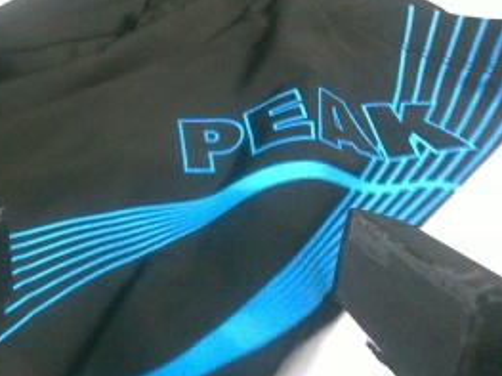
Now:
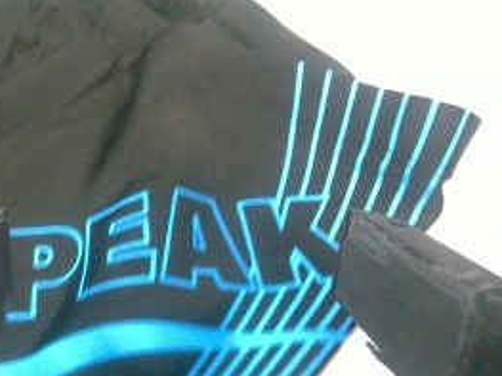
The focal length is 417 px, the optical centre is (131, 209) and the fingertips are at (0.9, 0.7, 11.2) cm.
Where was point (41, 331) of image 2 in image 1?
[221, 178]
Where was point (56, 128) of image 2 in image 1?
[206, 53]
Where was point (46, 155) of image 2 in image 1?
[200, 71]
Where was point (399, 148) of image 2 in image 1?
[499, 64]
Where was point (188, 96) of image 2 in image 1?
[316, 30]
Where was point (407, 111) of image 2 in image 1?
out of view
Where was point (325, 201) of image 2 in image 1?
[433, 105]
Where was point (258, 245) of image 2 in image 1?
[381, 132]
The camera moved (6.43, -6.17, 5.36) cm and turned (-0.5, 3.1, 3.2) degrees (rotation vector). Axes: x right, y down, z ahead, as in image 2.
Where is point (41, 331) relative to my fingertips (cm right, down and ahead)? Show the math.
Match in image 1: (221, 178)
Lens distortion: small
Corrected for the turn = (221, 178) rotated by (0.5, -3.1, -3.2) degrees = (196, 170)
Disparity in y = 170 - 331 = -161 px
Pixels from centre = 170 - 209 = -39 px
Depth = (focal length · move down - pixels from centre · move ahead) / disparity = (417 · (-6.17) - (-39) · 5.36) / (-161) = (-2572.89 - (-209.04)) / (-161) = -2363.85 / (-161) = 14.7 cm
Right of the camera = (x - centre x) · depth / focal length = (41 - 131) · 14.7 / 417 = -3.2 cm
Down from the camera = (y - centre y) · depth / focal length = (331 - 209) · 14.7 / 417 = 4.3 cm
Offset = (right, down, depth) - fingertips = (-3.2, 4.3, 14.7) - (0.9, 0.7, 11.2) = (-4.1, 3.6, 3.5) cm
Between the fingers? no
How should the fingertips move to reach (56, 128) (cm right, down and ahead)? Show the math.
Match in image 1: (206, 53)
Lens distortion: small
Corrected for the turn = (206, 53) rotated by (0.5, -3.1, -3.2) degrees = (174, 47)
Disparity in x = 174 - 56 = 118 px
Pixels from centre = 174 - 131 = 43 px
Depth = (focal length · move right - pixels from centre · move ahead) / disparity = (417 · 6.43 - 43 · 5.36) / 118 = (2681.31 - 230.48) / 118 = 2450.83 / 118 = 20.8 cm
Right of the camera = (x - centre x) · depth / focal length = (56 - 131) · 20.8 / 417 = -3.7 cm
Down from the camera = (y - centre y) · depth / focal length = (128 - 209) · 20.8 / 417 = -4.0 cm
Offset = (right, down, depth) - fingertips = (-3.7, -4.0, 20.8) - (0.9, 0.7, 11.2) = (-4.6, -4.7, 9.6) cm
Between the fingers? no
